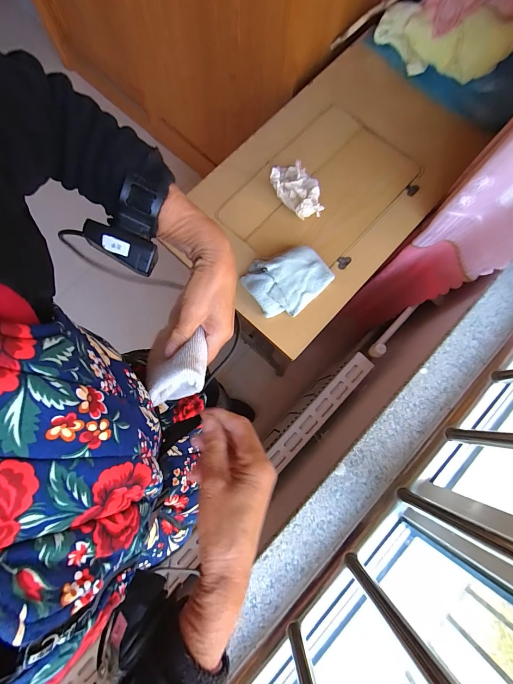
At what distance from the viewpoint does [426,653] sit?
279mm

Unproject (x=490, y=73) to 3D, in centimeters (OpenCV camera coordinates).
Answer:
(50.0, -57.4, 70.9)

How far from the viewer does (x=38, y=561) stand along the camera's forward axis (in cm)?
15.6

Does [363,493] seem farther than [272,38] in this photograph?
No

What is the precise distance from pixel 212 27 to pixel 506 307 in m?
1.040

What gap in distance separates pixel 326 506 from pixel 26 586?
56.3 cm

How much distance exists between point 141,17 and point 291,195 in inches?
41.48

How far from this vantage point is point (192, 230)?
0.998 ft

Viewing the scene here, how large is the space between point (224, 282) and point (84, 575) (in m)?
0.245

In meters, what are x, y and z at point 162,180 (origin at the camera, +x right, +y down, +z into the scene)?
(-0.087, -0.149, 0.292)

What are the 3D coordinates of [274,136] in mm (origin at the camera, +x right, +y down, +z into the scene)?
(40, -462, 726)

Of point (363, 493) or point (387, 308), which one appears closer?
point (363, 493)

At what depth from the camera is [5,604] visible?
0.133 metres

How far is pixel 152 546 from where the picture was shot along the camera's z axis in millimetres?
353

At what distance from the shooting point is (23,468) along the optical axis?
14.9 centimetres

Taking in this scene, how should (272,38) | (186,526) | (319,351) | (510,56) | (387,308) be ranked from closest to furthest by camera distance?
(186,526)
(510,56)
(272,38)
(387,308)
(319,351)

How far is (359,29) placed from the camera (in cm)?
78.8

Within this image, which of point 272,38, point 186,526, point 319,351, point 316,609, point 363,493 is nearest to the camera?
point 186,526

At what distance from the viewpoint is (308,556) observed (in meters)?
0.582

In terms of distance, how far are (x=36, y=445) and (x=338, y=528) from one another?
0.597m

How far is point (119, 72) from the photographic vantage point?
5.174ft

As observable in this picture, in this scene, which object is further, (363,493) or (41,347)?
(363,493)

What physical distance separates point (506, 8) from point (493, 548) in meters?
0.962
